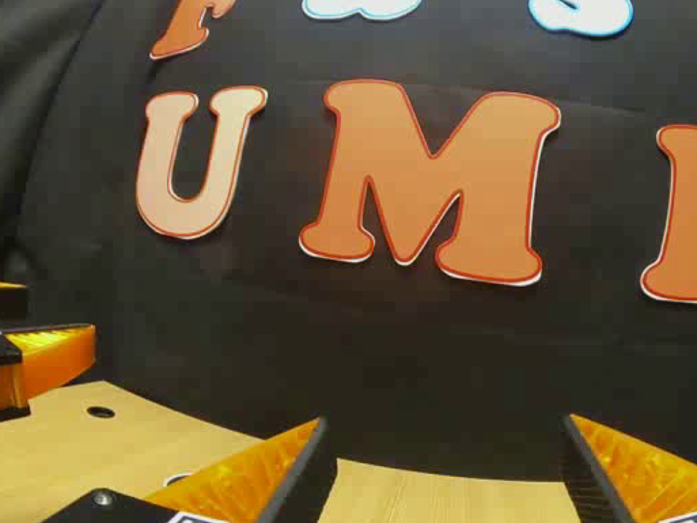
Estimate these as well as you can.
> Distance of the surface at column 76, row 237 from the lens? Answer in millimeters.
The camera is 862 millimeters from the surface at column 76, row 237.
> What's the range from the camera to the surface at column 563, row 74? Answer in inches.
Roughly 21.5 inches.
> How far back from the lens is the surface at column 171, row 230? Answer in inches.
I'd estimate 31.4 inches.
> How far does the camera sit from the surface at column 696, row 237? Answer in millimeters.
Roughly 475 millimeters from the viewpoint.
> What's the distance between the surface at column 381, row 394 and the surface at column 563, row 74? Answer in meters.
Looks like 0.641 meters.
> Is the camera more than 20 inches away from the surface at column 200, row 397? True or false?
true
